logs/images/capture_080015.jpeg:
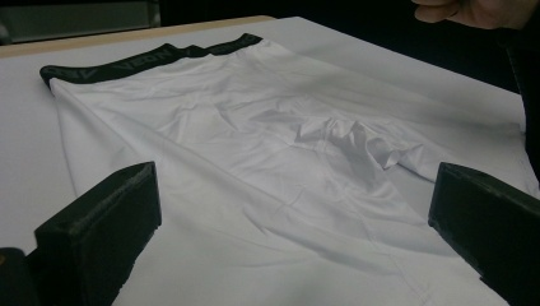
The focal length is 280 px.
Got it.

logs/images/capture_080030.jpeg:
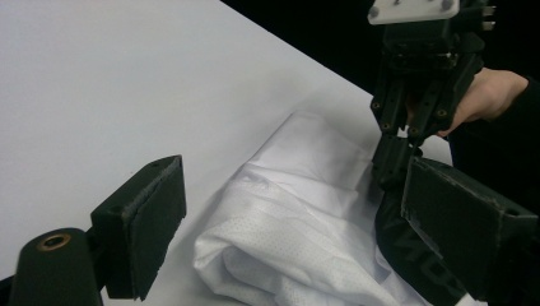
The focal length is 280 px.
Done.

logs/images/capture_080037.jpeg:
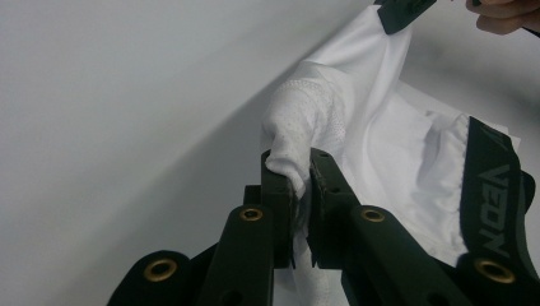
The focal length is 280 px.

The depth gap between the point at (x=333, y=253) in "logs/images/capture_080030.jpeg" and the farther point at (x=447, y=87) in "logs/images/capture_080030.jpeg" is 43mm.
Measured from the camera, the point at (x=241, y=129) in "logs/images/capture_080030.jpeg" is 264mm away.
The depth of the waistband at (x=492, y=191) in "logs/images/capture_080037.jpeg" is 201mm.
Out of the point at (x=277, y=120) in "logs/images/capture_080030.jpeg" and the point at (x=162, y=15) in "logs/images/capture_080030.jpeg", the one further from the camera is the point at (x=162, y=15) in "logs/images/capture_080030.jpeg".
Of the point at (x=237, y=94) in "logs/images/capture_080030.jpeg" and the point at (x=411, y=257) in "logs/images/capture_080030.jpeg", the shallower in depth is the point at (x=411, y=257) in "logs/images/capture_080030.jpeg".
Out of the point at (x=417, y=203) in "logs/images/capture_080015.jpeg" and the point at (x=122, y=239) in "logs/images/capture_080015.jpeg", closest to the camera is the point at (x=122, y=239) in "logs/images/capture_080015.jpeg".
